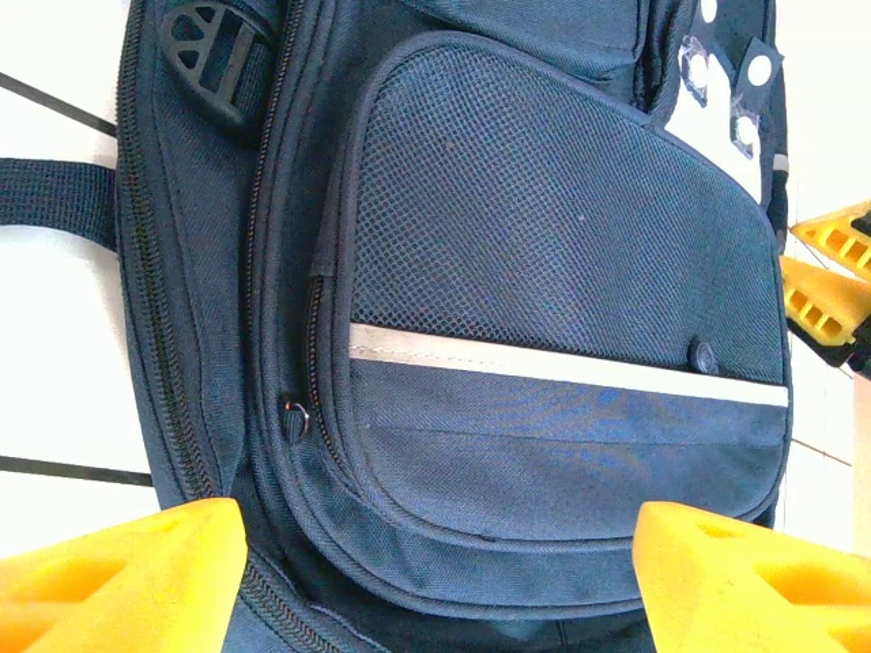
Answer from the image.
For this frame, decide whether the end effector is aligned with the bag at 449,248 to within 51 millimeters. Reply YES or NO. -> YES
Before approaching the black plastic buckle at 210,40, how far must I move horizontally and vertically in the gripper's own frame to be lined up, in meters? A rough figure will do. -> 0.07 meters to the left, 0.08 meters up
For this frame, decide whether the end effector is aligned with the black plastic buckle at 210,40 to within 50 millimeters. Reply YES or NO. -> NO
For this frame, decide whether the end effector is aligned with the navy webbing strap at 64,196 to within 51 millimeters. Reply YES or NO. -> NO
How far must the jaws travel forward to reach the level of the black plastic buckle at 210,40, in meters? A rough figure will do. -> 0.13 meters
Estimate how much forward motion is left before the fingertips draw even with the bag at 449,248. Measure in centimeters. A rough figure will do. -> 9 centimeters
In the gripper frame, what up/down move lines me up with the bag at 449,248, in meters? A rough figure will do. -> 0.02 meters up
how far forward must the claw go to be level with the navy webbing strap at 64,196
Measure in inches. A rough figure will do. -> 3 inches
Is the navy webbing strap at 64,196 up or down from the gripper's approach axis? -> up
